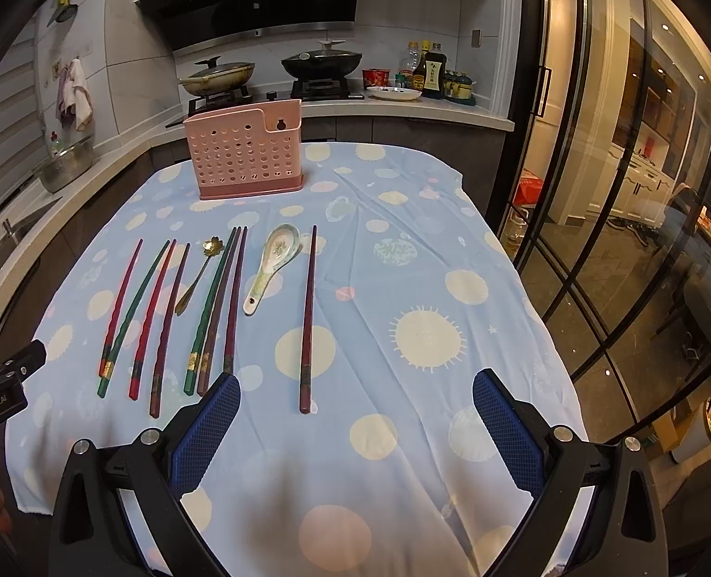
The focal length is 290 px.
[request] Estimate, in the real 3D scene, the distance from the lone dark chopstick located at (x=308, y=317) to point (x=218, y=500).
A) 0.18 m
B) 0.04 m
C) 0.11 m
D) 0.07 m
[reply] A
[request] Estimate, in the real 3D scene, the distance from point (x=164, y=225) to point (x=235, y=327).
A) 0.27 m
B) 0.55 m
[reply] A
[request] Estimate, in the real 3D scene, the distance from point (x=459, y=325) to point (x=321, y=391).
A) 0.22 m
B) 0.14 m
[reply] B
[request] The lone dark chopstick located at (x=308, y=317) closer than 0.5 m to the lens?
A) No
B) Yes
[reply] B
